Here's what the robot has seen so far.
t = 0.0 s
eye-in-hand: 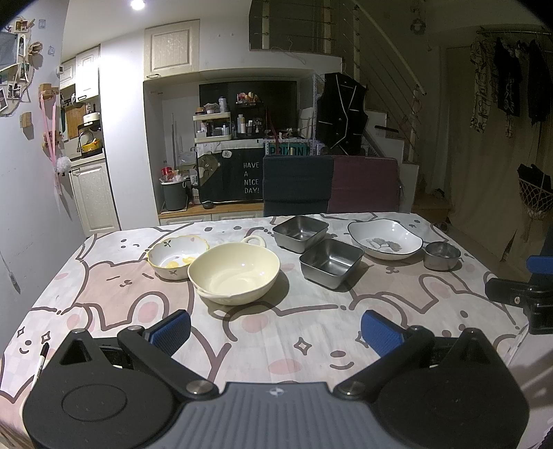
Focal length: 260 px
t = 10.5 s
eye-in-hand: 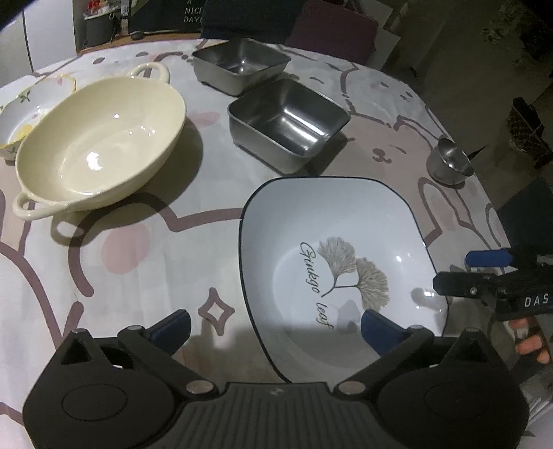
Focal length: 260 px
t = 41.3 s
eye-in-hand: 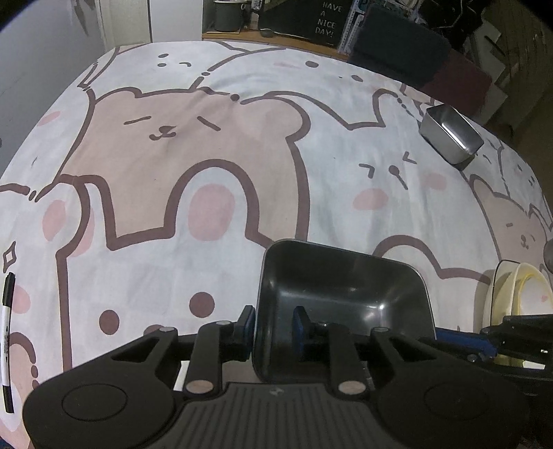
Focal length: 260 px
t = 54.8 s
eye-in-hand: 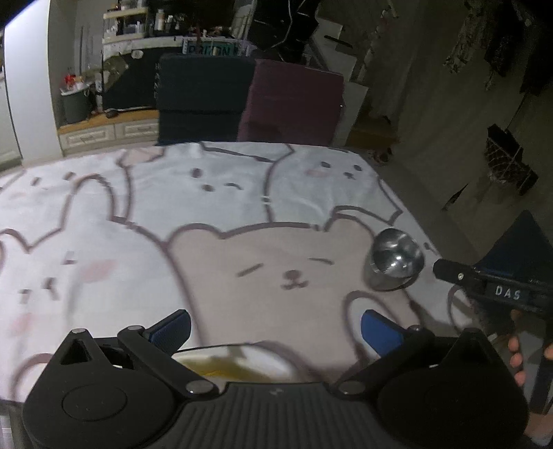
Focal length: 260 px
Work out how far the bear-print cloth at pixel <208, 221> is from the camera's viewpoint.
approx. 0.36 m
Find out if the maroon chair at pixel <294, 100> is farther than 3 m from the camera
nope
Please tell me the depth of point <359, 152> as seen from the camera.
approx. 2.39 m
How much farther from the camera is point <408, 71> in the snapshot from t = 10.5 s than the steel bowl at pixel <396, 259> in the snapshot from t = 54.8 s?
1.76 m
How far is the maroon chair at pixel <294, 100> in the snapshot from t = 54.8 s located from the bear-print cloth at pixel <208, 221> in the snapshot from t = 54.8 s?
approx. 1.69 m
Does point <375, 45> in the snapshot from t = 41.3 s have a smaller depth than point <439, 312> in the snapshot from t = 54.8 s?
nope
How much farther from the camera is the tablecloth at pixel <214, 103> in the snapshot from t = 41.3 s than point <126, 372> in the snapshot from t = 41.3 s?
approx. 0.23 m
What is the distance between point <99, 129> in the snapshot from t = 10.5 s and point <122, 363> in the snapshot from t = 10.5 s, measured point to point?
approx. 0.28 m
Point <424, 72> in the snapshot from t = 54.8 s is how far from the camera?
approx. 1.86 m
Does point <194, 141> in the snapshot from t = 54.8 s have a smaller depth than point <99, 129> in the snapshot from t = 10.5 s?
nope
